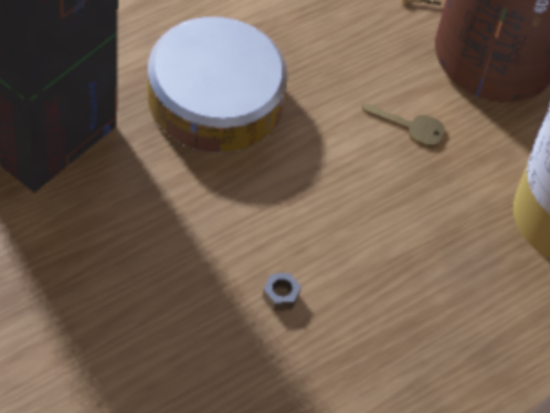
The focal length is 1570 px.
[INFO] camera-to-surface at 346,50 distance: 103.3 cm
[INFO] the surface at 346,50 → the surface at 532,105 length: 12.7 cm
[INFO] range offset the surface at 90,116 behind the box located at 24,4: 13.4 cm
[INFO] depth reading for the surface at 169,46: 97.6 cm
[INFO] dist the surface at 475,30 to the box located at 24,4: 29.6 cm
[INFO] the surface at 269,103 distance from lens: 96.0 cm
